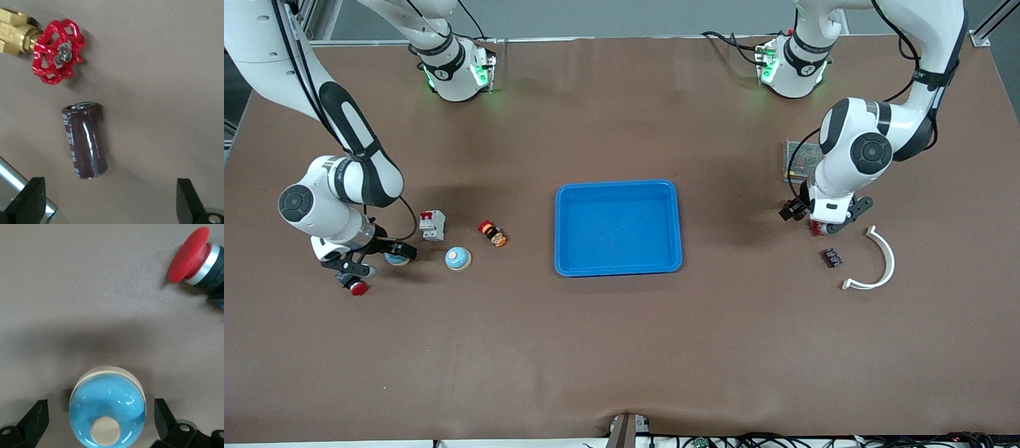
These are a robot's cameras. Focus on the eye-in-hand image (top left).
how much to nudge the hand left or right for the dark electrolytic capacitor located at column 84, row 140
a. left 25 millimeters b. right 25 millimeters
a

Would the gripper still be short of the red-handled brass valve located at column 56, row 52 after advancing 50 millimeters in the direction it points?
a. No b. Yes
a

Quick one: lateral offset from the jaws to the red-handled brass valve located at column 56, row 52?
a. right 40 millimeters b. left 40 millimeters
b

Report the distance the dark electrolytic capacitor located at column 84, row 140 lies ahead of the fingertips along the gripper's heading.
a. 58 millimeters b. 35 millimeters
a

